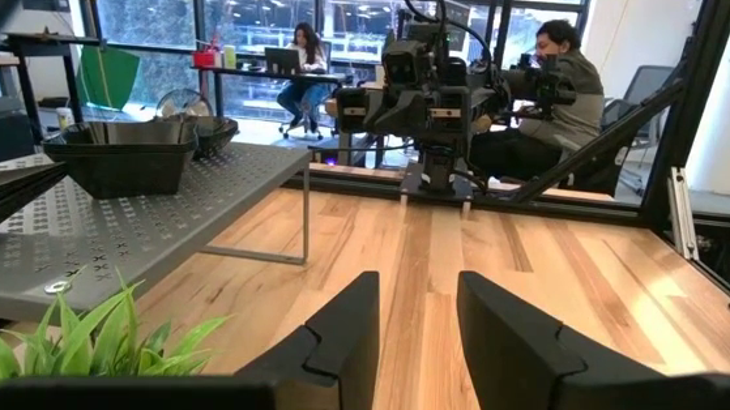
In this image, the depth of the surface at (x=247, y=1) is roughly 431.2 centimetres.
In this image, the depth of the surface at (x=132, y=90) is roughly 459.1 centimetres.
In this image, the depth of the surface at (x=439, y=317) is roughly 41.6 centimetres.
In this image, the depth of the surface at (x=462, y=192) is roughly 72.0 centimetres.
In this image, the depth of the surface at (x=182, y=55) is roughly 450.5 centimetres.
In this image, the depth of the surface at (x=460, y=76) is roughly 63.8 centimetres.
